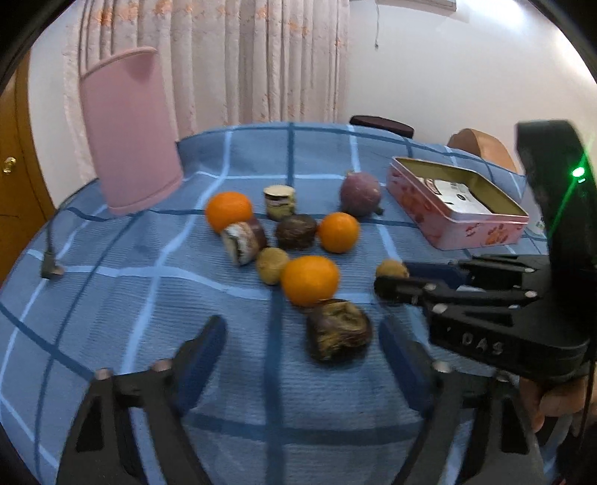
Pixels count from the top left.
Relative to the camera, the surface at 369,378 sits at a depth of 12.1 cm.
Comparing the surface at 321,326 with the surface at 293,228, the nearer to the camera is the surface at 321,326.
Looking through the camera, the surface at 376,360 is about 13.0 cm away.
The camera sees the surface at 395,340 at a depth of 8.8 cm.
The surface at 369,378 and the surface at 432,368 sit about 6.3 cm from each other.
